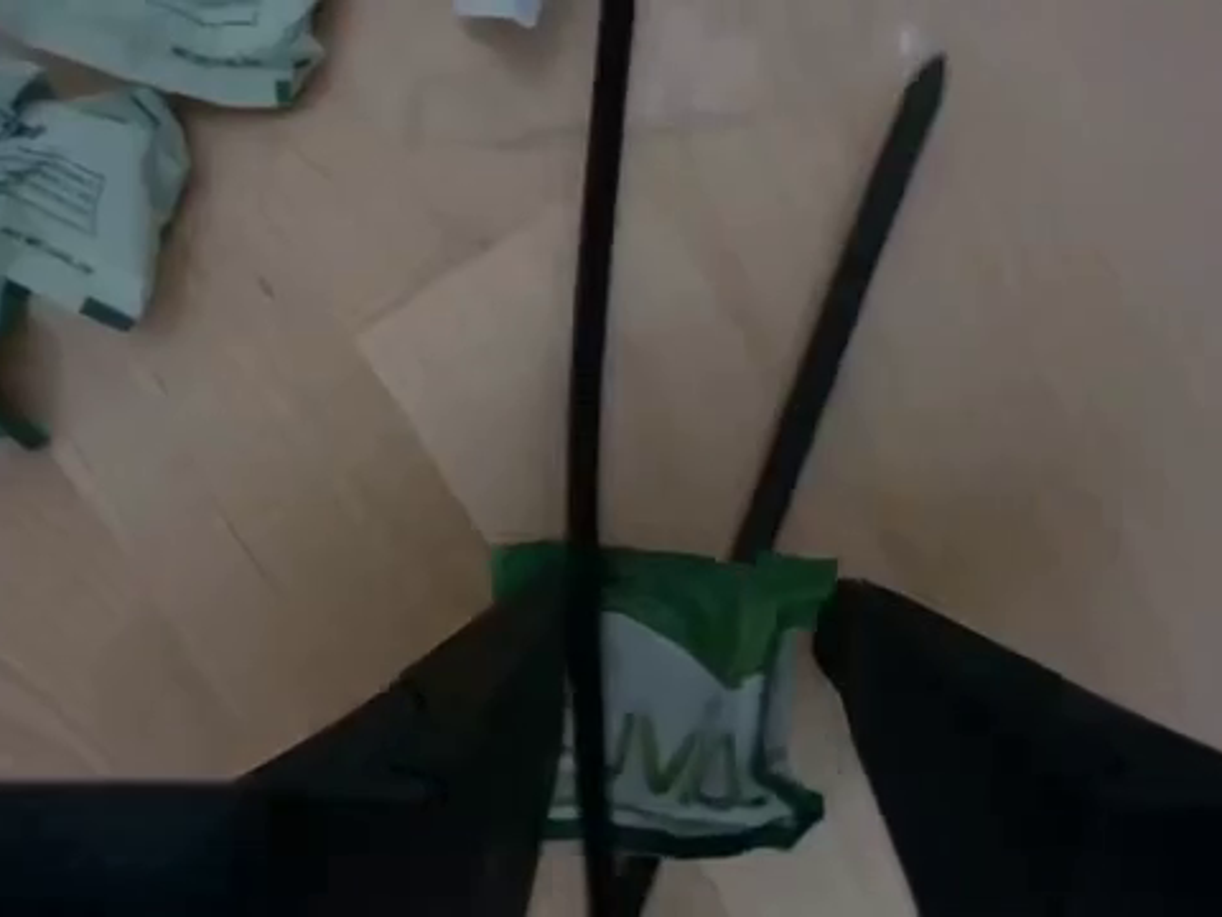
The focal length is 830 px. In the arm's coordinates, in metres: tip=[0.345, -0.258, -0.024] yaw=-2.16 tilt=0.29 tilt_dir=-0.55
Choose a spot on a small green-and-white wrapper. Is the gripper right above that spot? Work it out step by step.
Small green-and-white wrapper: at (670, 714)
Where the gripper would land: (716, 611)
Offset right in the picture ~ -0.006 m
Offset up in the picture ~ -0.007 m
Picture right, in the arm's axes = (cos(yaw), sin(yaw)) = (cos(-2.16), sin(-2.16)) = (-0.556, -0.831)
Picture up, in the arm's axes = (-sin(yaw), cos(yaw)) = (0.831, -0.556)
Move = offset right * picture right + offset up * picture up = -0.006 * (-0.556, -0.831) + (-0.007) * (0.831, -0.556) = (-0.002, 0.009) m
New position = tip + move = (0.345, -0.258) + (-0.002, 0.009) = (0.343, -0.249) m
Distance to move = sqrt((-0.002)**2 + 0.009**2) = 0.009 m
Lined up (within 0.02 m)? 0.009 < 0.02, so yes
